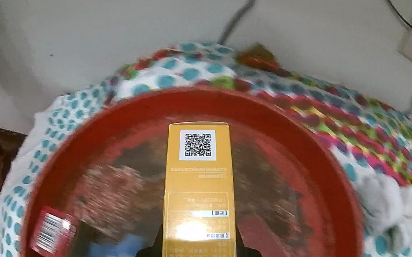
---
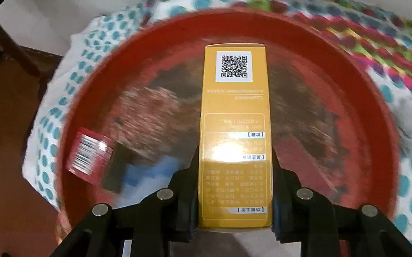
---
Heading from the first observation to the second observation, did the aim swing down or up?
down
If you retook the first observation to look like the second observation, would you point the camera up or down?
down
